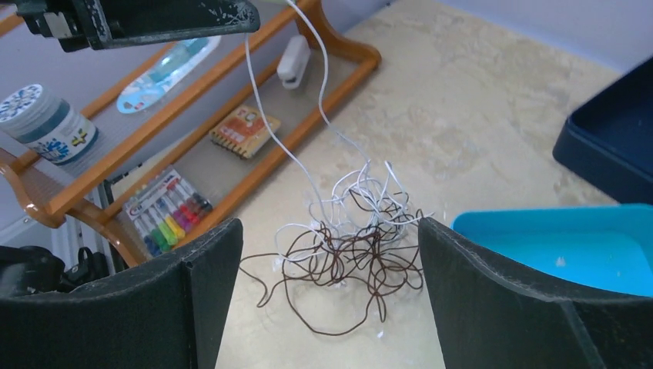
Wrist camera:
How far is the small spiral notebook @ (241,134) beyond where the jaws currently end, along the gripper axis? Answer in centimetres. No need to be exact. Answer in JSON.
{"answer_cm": 32}

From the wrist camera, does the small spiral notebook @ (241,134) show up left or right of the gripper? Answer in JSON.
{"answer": "left"}

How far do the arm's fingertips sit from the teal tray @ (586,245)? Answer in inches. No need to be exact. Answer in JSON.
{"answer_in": 13}

